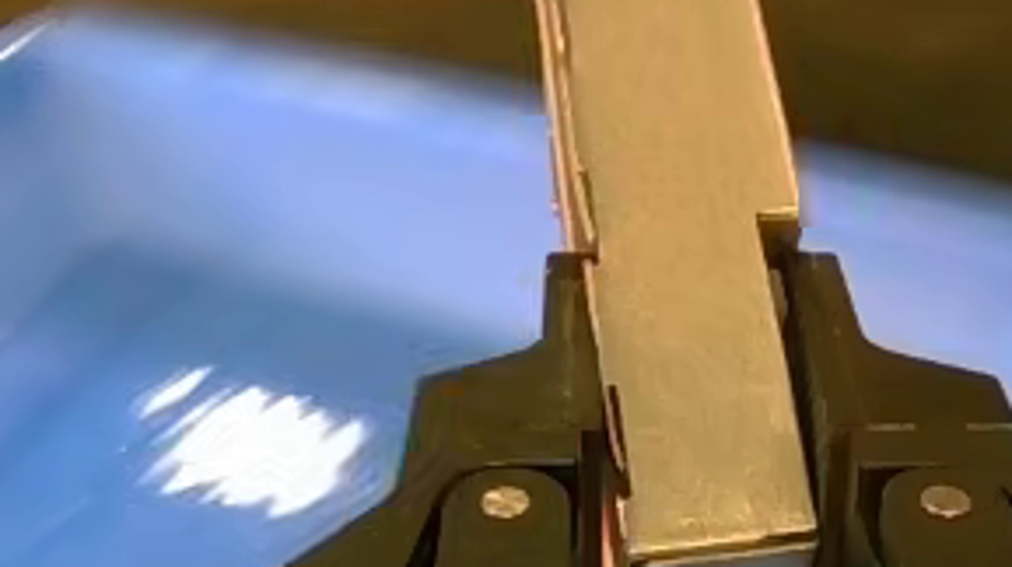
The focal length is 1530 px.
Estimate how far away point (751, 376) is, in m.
0.152
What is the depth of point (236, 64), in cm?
41.2
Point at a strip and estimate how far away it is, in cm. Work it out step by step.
Position in the image: (653, 75)
Opposite edges: (556, 162), (785, 136)
Size in pixels = sqrt((785 - 556)^2 + (162 - 136)^2) = 230 px
Actual size: about 2.5 cm
Depth = focal length * actual size / size in pixels = 1530 * 2.5 / 230 = 16.6 cm
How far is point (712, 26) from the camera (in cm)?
17.5
